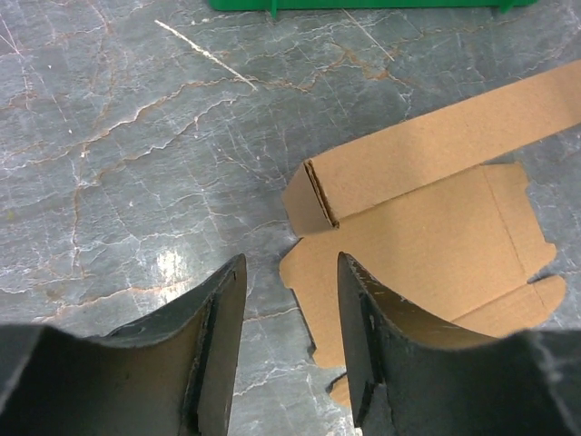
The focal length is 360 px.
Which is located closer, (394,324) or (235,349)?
(394,324)

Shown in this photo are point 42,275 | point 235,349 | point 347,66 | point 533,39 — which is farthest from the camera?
point 533,39

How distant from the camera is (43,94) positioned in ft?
0.628

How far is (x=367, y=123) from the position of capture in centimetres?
21.7

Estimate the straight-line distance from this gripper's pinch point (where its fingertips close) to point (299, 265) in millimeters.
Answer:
54

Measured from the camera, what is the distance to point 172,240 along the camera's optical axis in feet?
0.641

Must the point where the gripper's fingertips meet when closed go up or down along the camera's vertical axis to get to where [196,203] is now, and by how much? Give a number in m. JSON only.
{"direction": "up", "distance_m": 0.028}

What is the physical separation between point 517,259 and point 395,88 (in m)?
0.133

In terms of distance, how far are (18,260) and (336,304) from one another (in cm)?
17.1

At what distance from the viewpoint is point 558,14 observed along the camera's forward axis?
0.803 feet

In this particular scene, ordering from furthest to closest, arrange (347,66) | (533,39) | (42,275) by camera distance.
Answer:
(533,39) > (347,66) > (42,275)

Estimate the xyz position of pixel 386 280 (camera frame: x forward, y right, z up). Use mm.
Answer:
(210, 53, -36)

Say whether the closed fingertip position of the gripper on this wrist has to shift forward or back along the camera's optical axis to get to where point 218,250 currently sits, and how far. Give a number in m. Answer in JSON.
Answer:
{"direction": "forward", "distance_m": 0.049}

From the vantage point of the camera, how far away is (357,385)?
0.105m

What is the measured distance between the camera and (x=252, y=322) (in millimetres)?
198

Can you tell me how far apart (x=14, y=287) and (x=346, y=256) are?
0.171 m

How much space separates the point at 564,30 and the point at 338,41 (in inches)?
6.42

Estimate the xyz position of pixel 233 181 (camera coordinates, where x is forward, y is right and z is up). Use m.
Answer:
(0.203, -0.035, 0.021)

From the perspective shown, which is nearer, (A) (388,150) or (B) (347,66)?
(A) (388,150)

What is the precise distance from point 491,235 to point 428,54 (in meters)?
0.123

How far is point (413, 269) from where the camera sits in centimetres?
21.3

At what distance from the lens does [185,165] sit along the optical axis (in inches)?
7.85

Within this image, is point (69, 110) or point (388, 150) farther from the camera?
point (69, 110)

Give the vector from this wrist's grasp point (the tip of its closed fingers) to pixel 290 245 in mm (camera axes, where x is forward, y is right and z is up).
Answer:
(55, -1, 4)

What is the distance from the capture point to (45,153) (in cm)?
18.9

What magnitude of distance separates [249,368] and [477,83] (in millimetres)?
227

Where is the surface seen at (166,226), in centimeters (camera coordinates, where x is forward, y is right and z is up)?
(19.5, -7.1, -0.4)
